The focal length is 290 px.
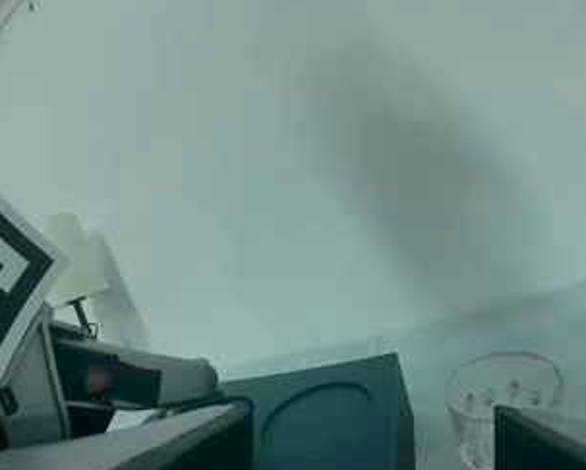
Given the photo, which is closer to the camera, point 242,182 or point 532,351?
point 532,351

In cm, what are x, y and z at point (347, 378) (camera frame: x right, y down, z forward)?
(3.9, 11.2, 20.9)

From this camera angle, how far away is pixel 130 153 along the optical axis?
0.584m

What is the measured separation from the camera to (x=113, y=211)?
1.999 ft

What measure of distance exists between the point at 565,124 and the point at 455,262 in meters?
0.292

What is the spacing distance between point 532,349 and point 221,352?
513mm

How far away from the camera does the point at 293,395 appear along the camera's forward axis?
208 millimetres

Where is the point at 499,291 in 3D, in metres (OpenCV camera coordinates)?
(0.316, 0.082, 0.371)

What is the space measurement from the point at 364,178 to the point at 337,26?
0.264 meters

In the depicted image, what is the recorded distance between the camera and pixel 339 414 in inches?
6.62

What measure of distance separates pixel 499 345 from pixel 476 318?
9.7 centimetres

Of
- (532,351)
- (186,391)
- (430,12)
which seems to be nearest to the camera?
(186,391)

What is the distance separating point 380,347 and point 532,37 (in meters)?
0.563

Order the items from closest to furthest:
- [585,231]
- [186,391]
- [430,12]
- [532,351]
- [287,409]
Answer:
[186,391], [287,409], [532,351], [585,231], [430,12]

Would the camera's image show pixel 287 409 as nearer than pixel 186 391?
No

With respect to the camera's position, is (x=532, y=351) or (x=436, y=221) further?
(x=436, y=221)

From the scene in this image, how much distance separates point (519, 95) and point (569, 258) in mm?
274

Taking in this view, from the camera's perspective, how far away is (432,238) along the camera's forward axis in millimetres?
406

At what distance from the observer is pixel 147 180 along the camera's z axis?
0.571 meters

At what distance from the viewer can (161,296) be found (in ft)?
1.899

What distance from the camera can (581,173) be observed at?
318mm

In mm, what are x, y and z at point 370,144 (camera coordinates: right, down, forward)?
(113, -141, 431)

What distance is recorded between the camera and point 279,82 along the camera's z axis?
18.64 inches
